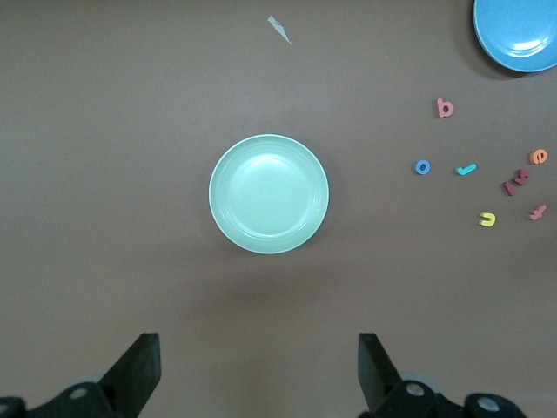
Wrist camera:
(1) Measured only along the gripper's pointing direction, how far away from the fingertips is the plate at (267, 186)?
Solution: 0.418 meters
(2) In the image, to point at the plate at (267, 186), up or down for the end effector?
Solution: up
